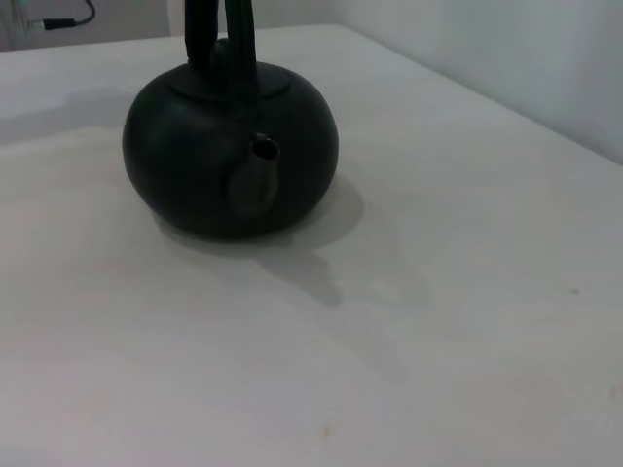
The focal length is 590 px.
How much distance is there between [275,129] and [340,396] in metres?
0.145

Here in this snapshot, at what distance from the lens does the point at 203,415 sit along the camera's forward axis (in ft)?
0.820

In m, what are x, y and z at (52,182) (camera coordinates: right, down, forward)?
(-0.186, -0.037, 0.417)

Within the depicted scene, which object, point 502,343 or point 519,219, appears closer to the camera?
point 502,343

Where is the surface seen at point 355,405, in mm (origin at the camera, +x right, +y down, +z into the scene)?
(16, 74, 255)

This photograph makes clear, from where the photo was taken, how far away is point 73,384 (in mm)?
264

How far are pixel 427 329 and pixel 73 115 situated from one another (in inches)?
14.90

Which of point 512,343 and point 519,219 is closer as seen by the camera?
point 512,343

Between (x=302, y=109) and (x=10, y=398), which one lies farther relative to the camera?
(x=302, y=109)

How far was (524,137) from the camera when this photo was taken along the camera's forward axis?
49.1 cm

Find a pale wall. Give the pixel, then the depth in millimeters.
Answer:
[506, 57], 548 millimeters

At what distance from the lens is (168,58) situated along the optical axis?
0.652m

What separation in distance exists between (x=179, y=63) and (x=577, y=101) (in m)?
0.399

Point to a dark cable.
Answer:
(67, 22)

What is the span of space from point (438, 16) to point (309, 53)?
15.0 centimetres

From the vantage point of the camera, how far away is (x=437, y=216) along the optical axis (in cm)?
38.6

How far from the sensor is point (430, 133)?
1.630 feet

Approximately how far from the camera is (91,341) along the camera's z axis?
0.286m

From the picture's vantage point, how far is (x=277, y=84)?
0.341m
